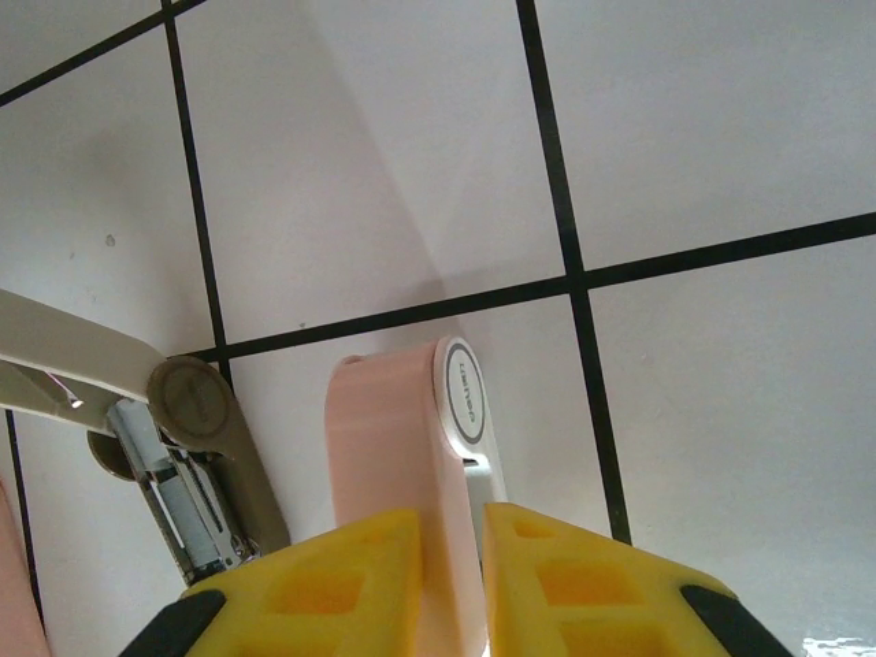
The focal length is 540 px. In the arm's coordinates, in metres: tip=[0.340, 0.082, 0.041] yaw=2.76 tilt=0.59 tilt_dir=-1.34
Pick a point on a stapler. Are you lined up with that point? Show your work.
Stapler: at (162, 420)
Going straight down, the gripper lands at: (449, 533)
Offset right in the image: about -0.076 m
Offset up in the image: about 0.016 m
Image right, in the arm's axes = (cos(yaw), sin(yaw)) = (cos(2.76), sin(2.76)) = (-0.928, 0.372)
Image up, in the arm's axes = (-sin(yaw), cos(yaw)) = (-0.372, -0.928)
Move = offset right * image right + offset up * image up = -0.076 * (-0.928, 0.372) + 0.016 * (-0.372, -0.928) = (0.065, -0.043) m
New position = tip + move = (0.340, 0.082) + (0.065, -0.043) = (0.405, 0.039) m
Distance to move = sqrt(0.065^2 + (-0.043)^2) = 0.078 m
Lined up (within 0.02 m)? 0.078 >= 0.02, so no
